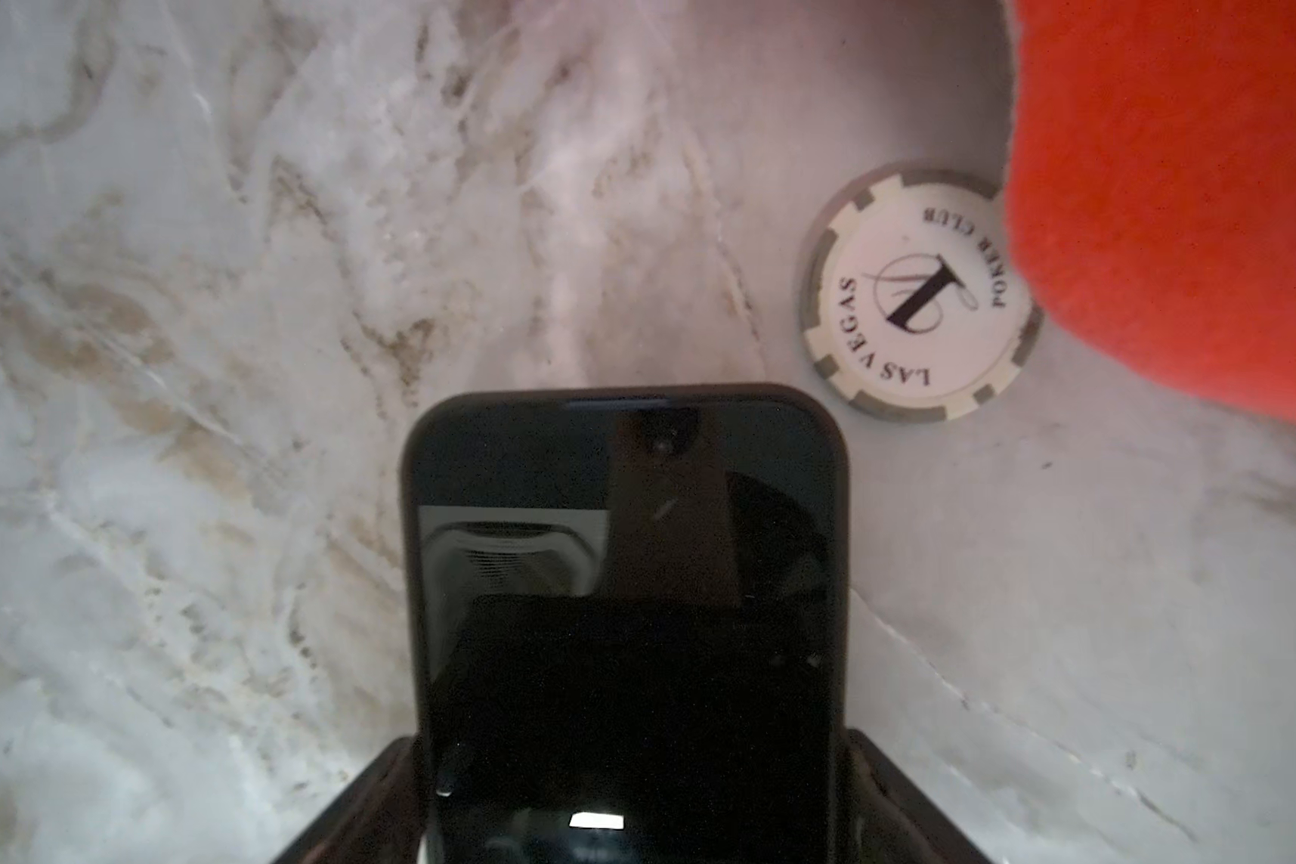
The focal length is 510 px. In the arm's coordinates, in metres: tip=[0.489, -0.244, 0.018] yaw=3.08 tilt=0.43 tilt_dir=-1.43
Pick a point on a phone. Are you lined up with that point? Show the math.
Phone: at (629, 527)
Spot straight below the gripper: (627, 773)
Gap right in the image ~ 0.001 m
Gap up in the image ~ 0.044 m
Image right, in the arm's axes = (cos(yaw), sin(yaw)) = (cos(3.08), sin(3.08)) = (-0.998, 0.062)
Image up, in the arm's axes = (-sin(yaw), cos(yaw)) = (-0.062, -0.998)
Move = gap right * image right + gap up * image up = 0.001 * (-0.998, 0.062) + 0.044 * (-0.062, -0.998) = (-0.004, -0.044) m
Goal = tip + move = (0.489, -0.244) + (-0.004, -0.044) = (0.485, -0.288) m
Distance to move = sqrt((-0.004)**2 + (-0.044)**2) = 0.044 m
Lined up (within 0.02 m)? 0.044 >= 0.02, so no
